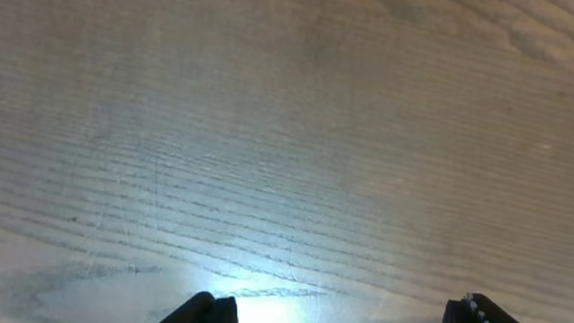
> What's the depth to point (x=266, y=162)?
273 mm
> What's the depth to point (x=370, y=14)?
257 mm
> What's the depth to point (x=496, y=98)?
270 mm
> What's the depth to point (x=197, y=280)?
287 mm
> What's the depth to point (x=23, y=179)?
270 mm
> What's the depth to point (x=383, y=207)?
282 mm
